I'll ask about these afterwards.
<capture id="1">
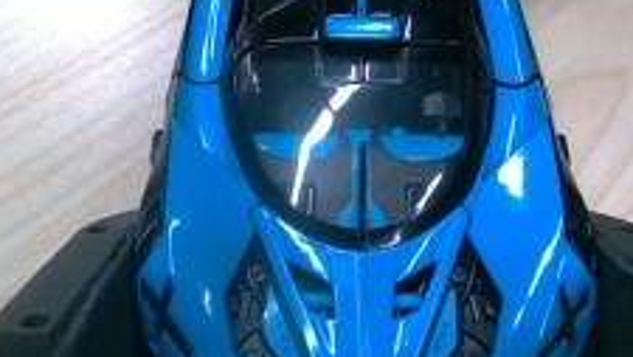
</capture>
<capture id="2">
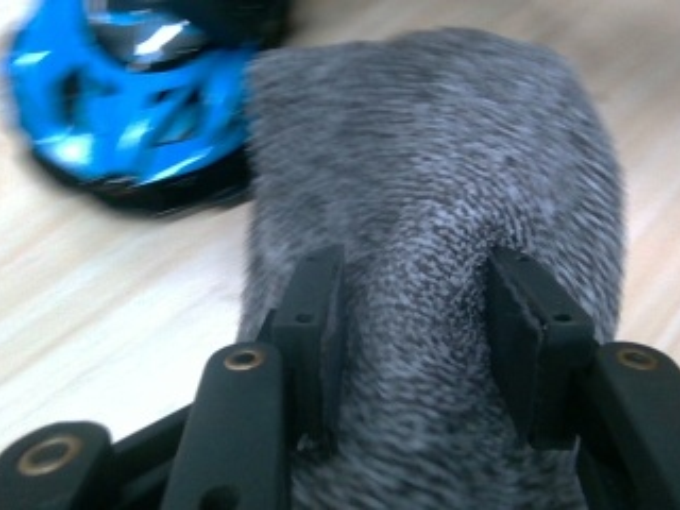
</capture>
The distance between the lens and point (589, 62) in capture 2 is 17.5 centimeters.
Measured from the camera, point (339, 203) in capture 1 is 7.6 centimeters away.
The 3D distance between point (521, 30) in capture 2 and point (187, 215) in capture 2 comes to 14.7 centimeters.
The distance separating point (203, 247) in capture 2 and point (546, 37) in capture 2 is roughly 15.5 centimeters.
